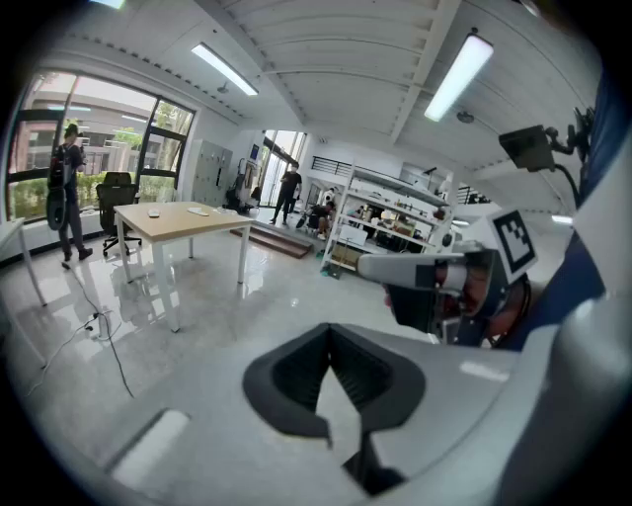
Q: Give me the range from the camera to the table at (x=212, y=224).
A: 90.6 cm
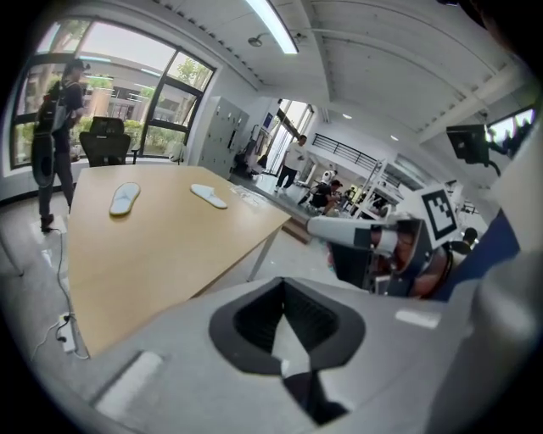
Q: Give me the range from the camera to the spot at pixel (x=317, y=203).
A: 301.9 cm
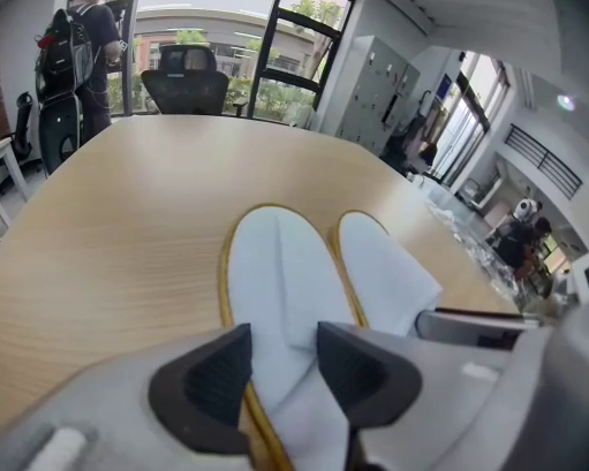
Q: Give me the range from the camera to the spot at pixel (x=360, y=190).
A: 33.7 cm
